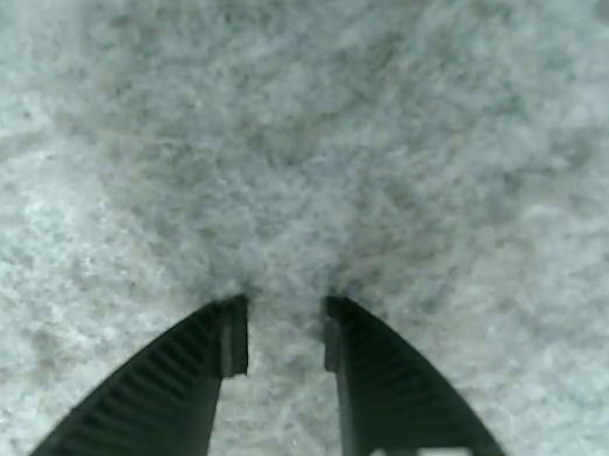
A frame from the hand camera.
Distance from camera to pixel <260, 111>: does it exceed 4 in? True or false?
True

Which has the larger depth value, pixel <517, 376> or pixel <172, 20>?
Pixel <517, 376>

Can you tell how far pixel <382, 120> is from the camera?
Around 4.8 in

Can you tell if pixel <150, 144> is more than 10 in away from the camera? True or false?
False

